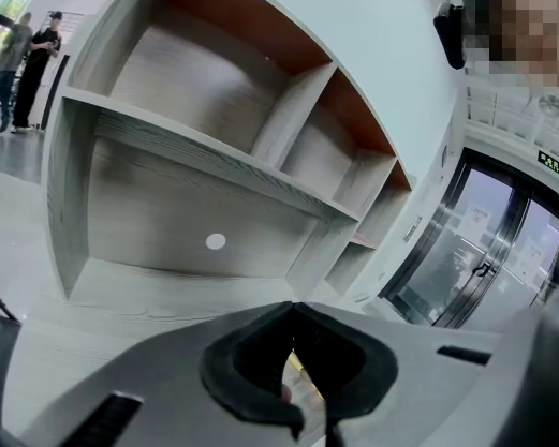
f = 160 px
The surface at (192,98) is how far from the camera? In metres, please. 0.234 m
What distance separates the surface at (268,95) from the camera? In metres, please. 0.291 m
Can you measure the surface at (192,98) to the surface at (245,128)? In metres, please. 0.118 m
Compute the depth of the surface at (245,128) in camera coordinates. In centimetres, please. 30.8 cm
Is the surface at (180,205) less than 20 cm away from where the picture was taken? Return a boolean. false
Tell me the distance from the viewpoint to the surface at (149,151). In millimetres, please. 239 mm
